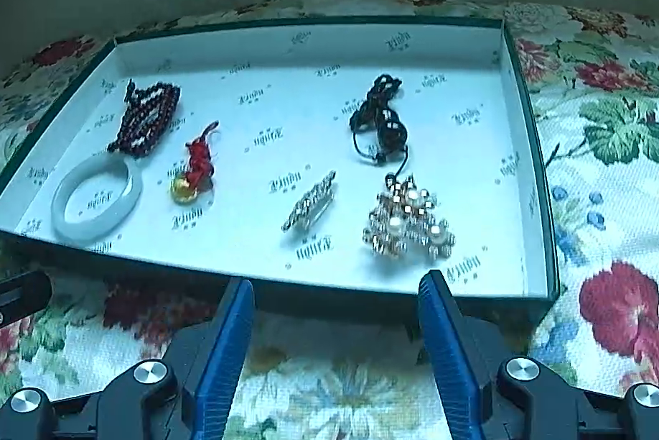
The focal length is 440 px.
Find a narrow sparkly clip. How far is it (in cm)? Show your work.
Location: (309, 206)
Endpoints: (295, 225), (335, 176)
Size in pixels = sqrt((335 - 295)**2 + (225 - 176)**2) = 63 px
True size ~ 3.4 cm
Depth = focal length * true size / size in pixels = 440 * 3.4 / 63 = 23.7 cm
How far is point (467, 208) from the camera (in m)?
0.219
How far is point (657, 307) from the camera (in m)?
0.165
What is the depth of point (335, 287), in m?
0.160
